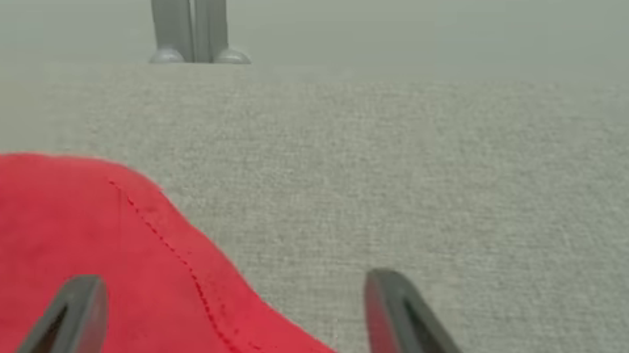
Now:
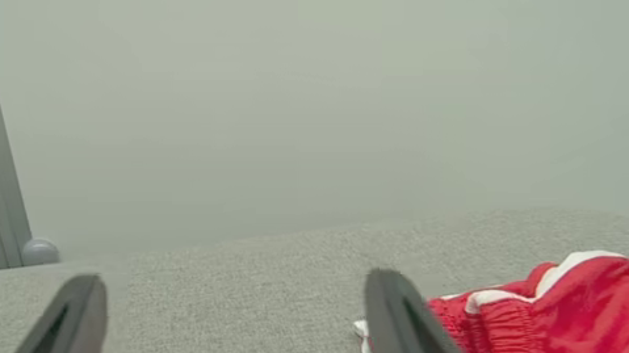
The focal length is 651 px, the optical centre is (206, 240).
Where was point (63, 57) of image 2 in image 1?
out of view
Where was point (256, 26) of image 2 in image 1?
out of view
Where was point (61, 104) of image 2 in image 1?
out of view
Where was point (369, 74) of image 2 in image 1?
out of view
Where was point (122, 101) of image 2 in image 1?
out of view
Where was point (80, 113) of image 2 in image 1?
out of view
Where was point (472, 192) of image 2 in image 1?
out of view
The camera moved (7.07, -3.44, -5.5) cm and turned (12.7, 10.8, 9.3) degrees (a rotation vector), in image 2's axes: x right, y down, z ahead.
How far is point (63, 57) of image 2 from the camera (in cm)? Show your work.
Same point in image 1: out of view, so can't triangulate
Depth ~ 63.7 cm
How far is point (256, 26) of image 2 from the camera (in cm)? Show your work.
Same point in image 1: out of view, so can't triangulate
Depth ~ 63.6 cm
